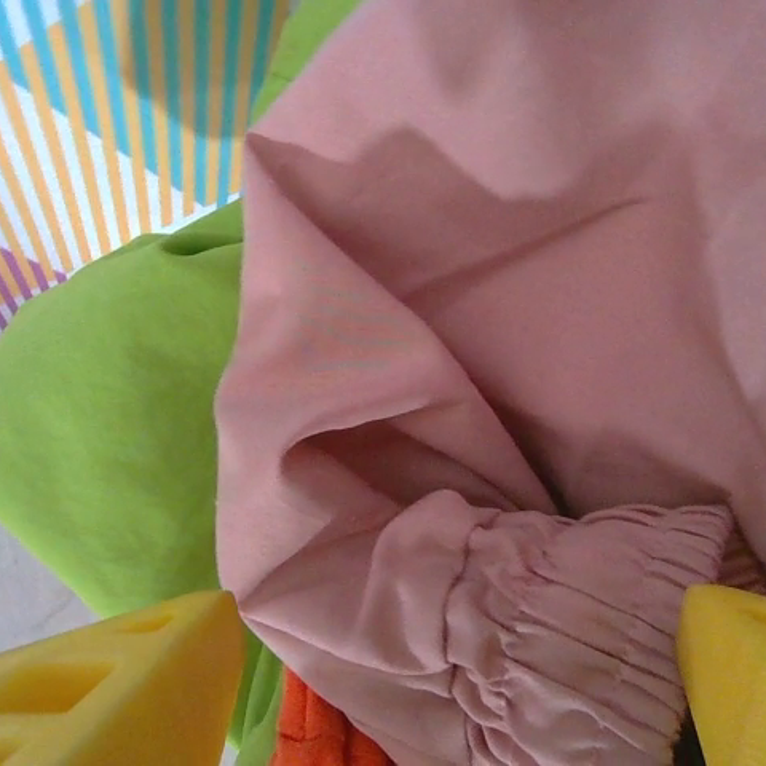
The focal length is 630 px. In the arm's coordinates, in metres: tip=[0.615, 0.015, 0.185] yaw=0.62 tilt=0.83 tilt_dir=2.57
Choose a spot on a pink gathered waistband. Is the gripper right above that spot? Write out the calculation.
Pink gathered waistband: at (599, 623)
Going straight down, the gripper lands at: (487, 616)
Error right in the image ≈ 0.017 m
Error up in the image ≈ -0.001 m
Image right, in the arm's axes = (cos(yaw), sin(yaw)) = (cos(0.62), sin(0.62)) = (0.814, 0.581)
Image up, in the arm's axes = (-sin(yaw), cos(yaw)) = (-0.581, 0.814)
Move = error right × image right + error up × image up = 0.017 × (0.814, 0.581) + (-0.001) × (-0.581, 0.814) = (0.014, 0.009) m
New position = tip + move = (0.615, 0.015) + (0.014, 0.009) = (0.629, 0.024) m
Distance to move = √(0.014² + 0.009²) = 0.017 m
Lined up (within 0.02 m)? 0.017 < 0.02, so yes
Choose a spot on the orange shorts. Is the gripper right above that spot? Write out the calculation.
Orange shorts: at (311, 738)
Going straight down, the gripper lands at: (487, 616)
Error right in the image ≈ -0.042 m
Error up in the image ≈ -0.025 m
Image right, in the arm's axes = (cos(yaw), sin(yaw)) = (cos(0.62), sin(0.62)) = (0.814, 0.581)
Image up, in the arm's axes = (-sin(yaw), cos(yaw)) = (-0.581, 0.814)
Move = error right × image right + error up × image up = -0.042 × (0.814, 0.581) + (-0.025) × (-0.581, 0.814) = (-0.020, -0.045) m
New position = tip + move = (0.615, 0.015) + (-0.020, -0.045) = (0.595, -0.030) m
Distance to move = √((-0.020)² + (-0.045)²) = 0.049 m
Lined up (within 0.02 m)? 0.049 ≥ 0.02, so no
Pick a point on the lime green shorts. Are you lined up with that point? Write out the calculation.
Lime green shorts: at (104, 431)
Going straight down, the gripper lands at: (487, 616)
Error right in the image ≈ -0.087 m
Error up in the image ≈ 0.038 m
Image right, in the arm's axes = (cos(yaw), sin(yaw)) = (cos(0.62), sin(0.62)) = (0.814, 0.581)
Image up, in the arm's axes = (-sin(yaw), cos(yaw)) = (-0.581, 0.814)
Move = error right × image right + error up × image up = -0.087 × (0.814, 0.581) + 0.038 × (-0.581, 0.814) = (-0.093, -0.020) m
New position = tip + move = (0.615, 0.015) + (-0.093, -0.020) = (0.522, -0.005) m
Distance to move = √((-0.093)² + (-0.020)²) = 0.095 m
Lined up (within 0.02 m)? 0.095 ≥ 0.02, so no
